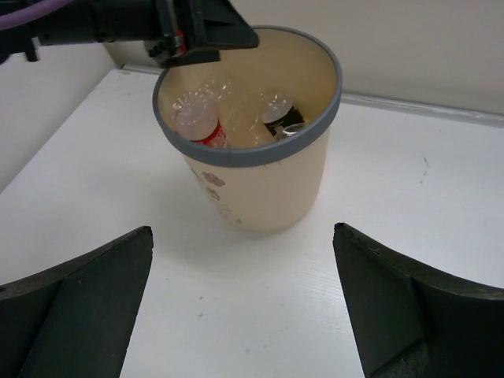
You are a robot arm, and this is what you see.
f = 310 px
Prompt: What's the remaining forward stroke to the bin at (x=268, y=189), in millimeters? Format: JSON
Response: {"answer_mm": 178}

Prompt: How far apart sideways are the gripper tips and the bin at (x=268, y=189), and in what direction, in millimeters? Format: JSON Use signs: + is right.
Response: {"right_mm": 25}

